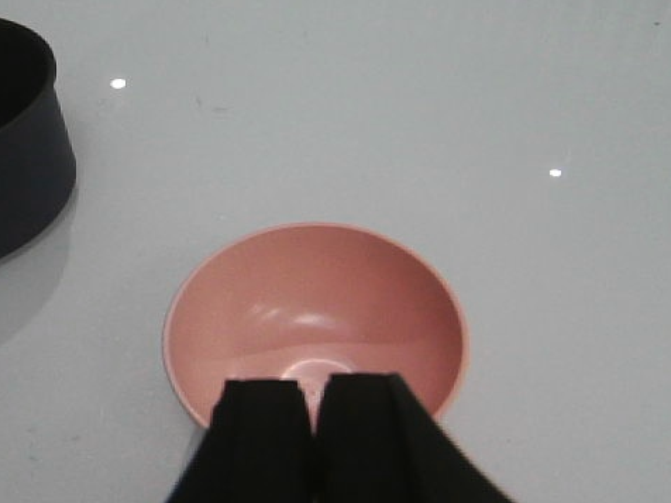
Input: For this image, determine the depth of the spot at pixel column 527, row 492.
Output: 329 mm
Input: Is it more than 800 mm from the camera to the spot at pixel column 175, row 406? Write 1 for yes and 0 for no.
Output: 0
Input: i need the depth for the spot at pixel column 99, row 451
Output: 340 mm
